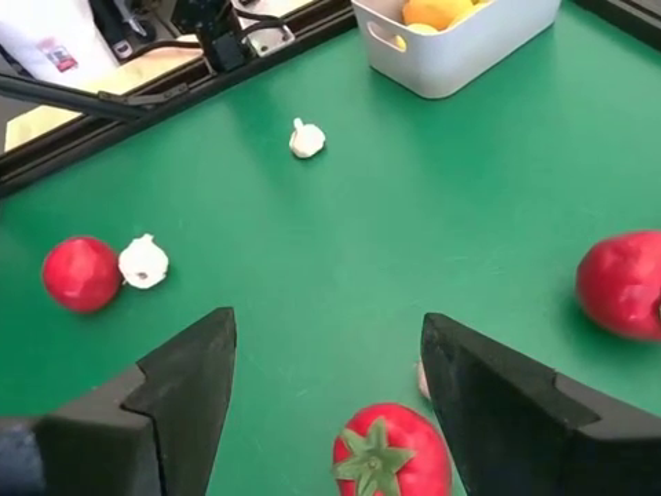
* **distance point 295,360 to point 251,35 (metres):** 0.429
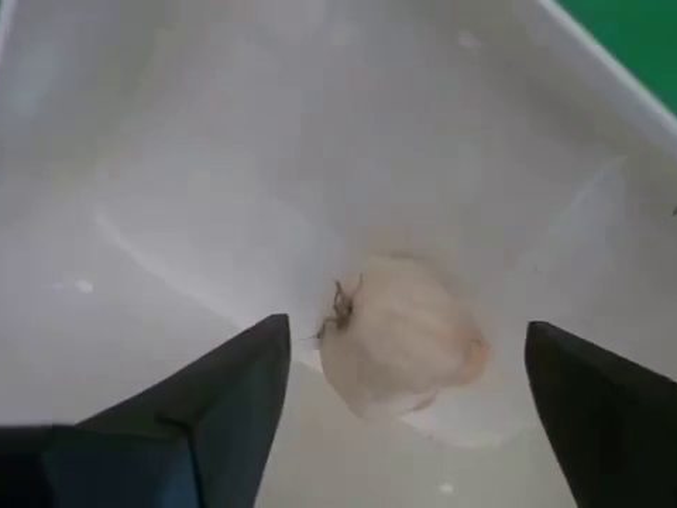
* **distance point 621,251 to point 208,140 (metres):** 0.131
